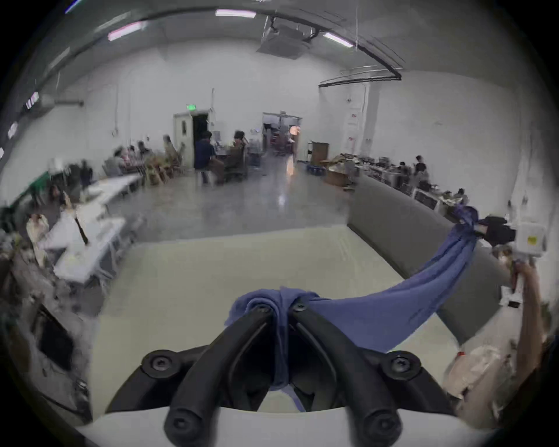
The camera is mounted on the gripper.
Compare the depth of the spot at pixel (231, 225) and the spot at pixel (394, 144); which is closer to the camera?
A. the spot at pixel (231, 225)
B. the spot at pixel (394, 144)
A
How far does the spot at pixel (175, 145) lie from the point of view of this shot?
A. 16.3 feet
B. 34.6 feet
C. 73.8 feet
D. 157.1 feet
A
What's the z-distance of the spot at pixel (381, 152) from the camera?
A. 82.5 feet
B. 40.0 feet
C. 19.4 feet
C
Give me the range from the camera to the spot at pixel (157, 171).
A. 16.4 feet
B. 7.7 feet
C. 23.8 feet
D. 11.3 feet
D
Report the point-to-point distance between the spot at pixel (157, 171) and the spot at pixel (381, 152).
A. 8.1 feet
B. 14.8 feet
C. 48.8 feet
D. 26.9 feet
D
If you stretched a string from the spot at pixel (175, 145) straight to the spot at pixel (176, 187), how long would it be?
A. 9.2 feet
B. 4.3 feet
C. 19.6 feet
A
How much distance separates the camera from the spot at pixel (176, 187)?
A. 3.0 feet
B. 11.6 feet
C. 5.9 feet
B
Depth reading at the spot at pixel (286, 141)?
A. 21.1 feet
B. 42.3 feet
A
